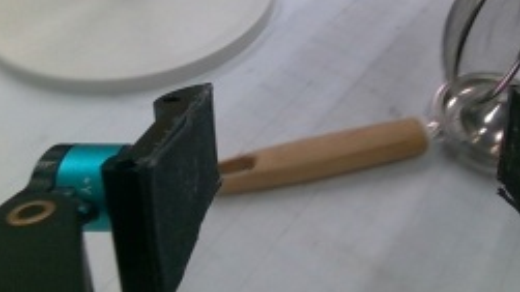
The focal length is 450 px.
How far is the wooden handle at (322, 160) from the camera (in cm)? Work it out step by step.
True size ~ 2.0 cm
Edge pixels: (317, 138), (326, 176)
Size in pixels = sqrt((326 - 317)**2 + (176 - 138)**2) = 39 px
Depth = focal length * true size / size in pixels = 450 * 2.0 / 39 = 23.1 cm
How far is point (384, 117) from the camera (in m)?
0.270
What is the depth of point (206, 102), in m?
0.104
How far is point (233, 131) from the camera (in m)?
0.256
